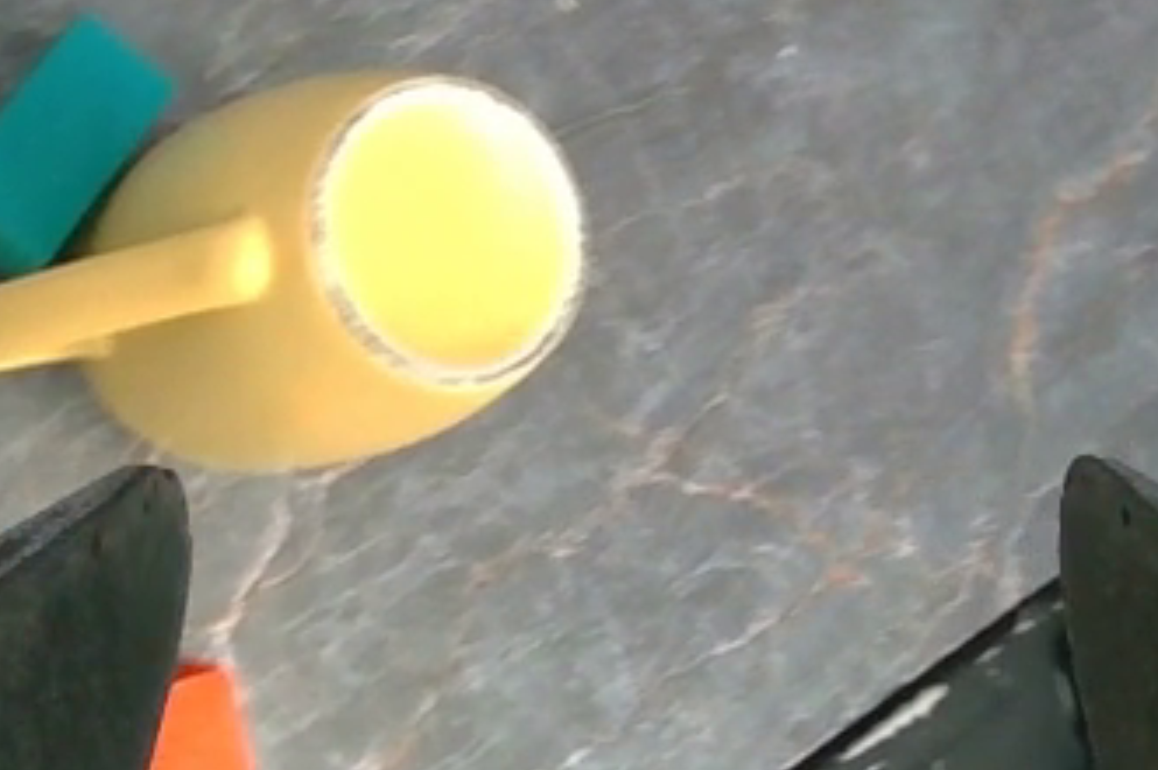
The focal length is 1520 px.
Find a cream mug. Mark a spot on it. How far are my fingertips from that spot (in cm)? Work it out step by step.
Where the fingertips would meet: at (615, 495), depth ≈ 14.9 cm
Cream mug: at (320, 292), depth ≈ 25.6 cm
Ahead = object depth − fingertip depth = 25.6 − 14.9 = 10.7 cm
Right of the fingertips ≈ -5.1 cm
Down from the fingertips ≈ -2.1 cm
Total distance = √(ahead² + right² + down²) = √(10.7² + (-5.1)² + (-2.1)²) = 12.0 cm
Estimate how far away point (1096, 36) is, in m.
0.552
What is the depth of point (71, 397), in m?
0.326
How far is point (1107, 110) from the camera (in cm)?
55.1
